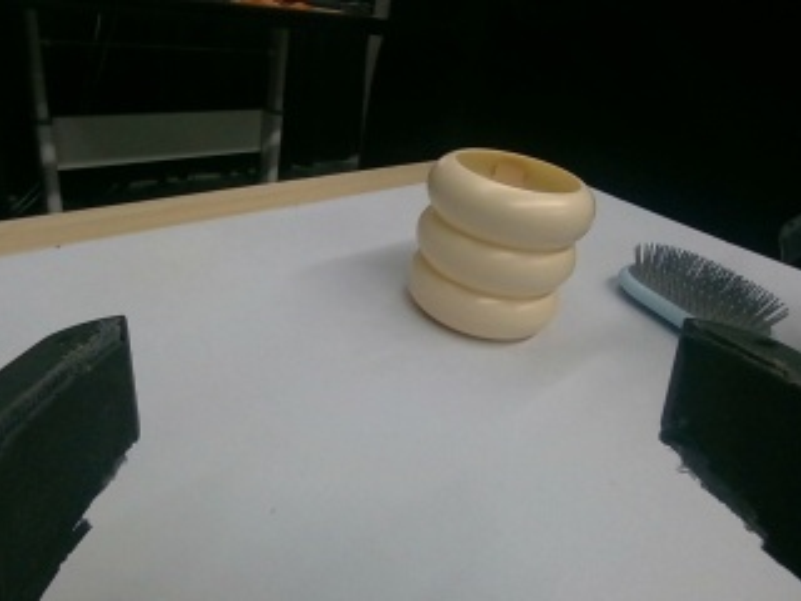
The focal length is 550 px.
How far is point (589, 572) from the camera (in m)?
0.222
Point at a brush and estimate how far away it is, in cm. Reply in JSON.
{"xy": [672, 281], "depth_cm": 41.7}
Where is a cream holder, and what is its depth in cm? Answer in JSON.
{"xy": [506, 219], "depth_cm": 30.3}
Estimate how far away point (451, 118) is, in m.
1.351
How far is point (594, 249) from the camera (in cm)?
51.2
